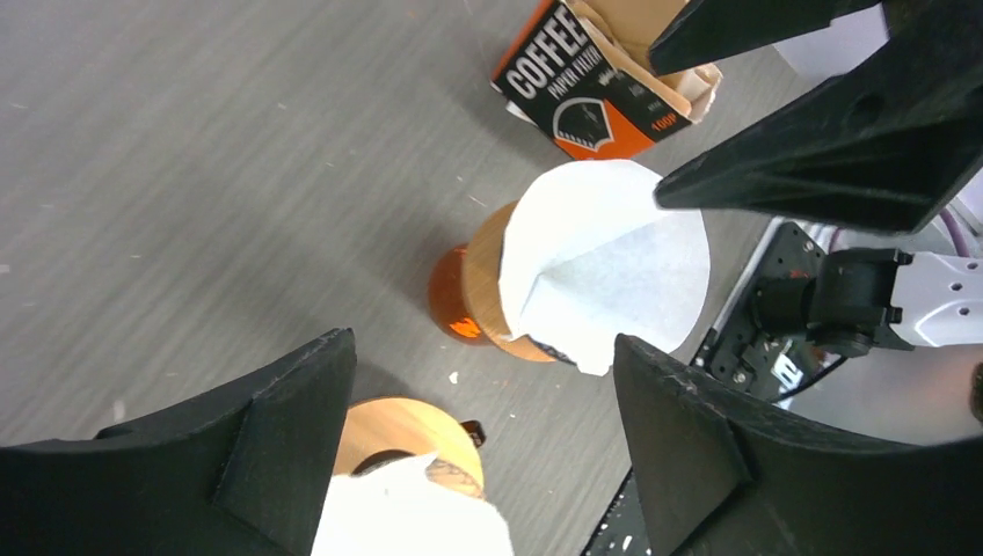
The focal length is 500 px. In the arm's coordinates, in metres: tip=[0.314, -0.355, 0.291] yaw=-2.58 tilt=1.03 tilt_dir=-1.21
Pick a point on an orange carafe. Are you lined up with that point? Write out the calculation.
Orange carafe: at (445, 294)
Where the gripper would land, going straight down: (382, 342)
Gap right in the picture ≈ 0.046 m
Gap up in the picture ≈ 0.038 m
Picture right, in the arm's axes = (cos(yaw), sin(yaw)) = (cos(-2.58), sin(-2.58)) = (-0.846, -0.533)
Picture up, in the arm's axes = (-sin(yaw), cos(yaw)) = (0.533, -0.846)
Move = gap right × picture right + gap up × picture up = 0.046 × (-0.846, -0.533) + 0.038 × (0.533, -0.846) = (-0.019, -0.057) m
Target = tip + move = (0.314, -0.355) + (-0.019, -0.057) = (0.295, -0.412) m
Distance to move = √((-0.019)² + (-0.057)²) = 0.060 m
Lined up (within 0.02 m)? 0.060 ≥ 0.02, so no
